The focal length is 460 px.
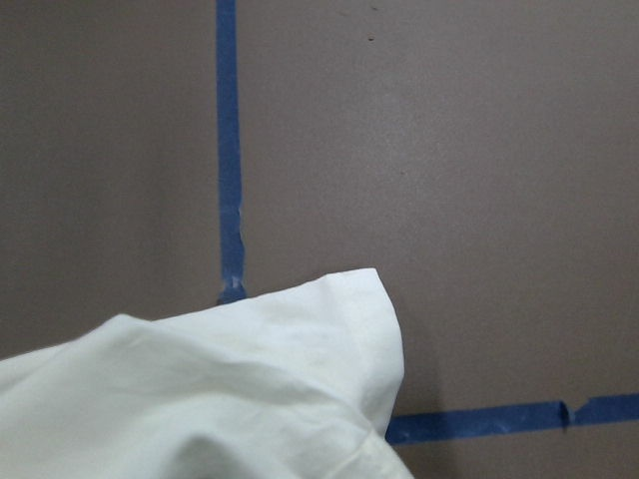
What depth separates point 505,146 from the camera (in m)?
0.224

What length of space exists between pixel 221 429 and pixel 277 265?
0.227ft

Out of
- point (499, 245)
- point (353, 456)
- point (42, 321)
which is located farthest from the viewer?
point (499, 245)

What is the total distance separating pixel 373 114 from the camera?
0.738 feet

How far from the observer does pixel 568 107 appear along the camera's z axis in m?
0.235

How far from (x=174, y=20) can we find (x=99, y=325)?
156mm

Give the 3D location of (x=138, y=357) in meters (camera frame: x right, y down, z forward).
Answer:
(-0.065, 0.043, 0.164)

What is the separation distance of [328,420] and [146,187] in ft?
0.411

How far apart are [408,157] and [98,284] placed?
0.482 feet

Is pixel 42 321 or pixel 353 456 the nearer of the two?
pixel 353 456

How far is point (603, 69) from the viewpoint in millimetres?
245

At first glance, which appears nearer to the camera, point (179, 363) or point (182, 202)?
point (179, 363)

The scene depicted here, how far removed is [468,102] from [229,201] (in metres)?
0.129

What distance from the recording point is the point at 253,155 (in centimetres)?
21.3

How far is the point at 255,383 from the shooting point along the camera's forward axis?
0.157 m

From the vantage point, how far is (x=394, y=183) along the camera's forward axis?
0.213 metres

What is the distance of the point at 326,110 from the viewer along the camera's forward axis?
22.4 cm

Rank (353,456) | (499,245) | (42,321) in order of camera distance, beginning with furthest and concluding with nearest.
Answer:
(499,245)
(42,321)
(353,456)

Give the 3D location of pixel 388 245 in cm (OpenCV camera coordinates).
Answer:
(3.0, 0.3, 20.2)

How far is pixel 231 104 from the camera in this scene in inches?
8.70

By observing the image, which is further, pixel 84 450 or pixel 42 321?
pixel 42 321

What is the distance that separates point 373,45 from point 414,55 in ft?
0.072

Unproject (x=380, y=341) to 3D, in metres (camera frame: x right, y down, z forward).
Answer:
(0.023, 0.039, 0.174)
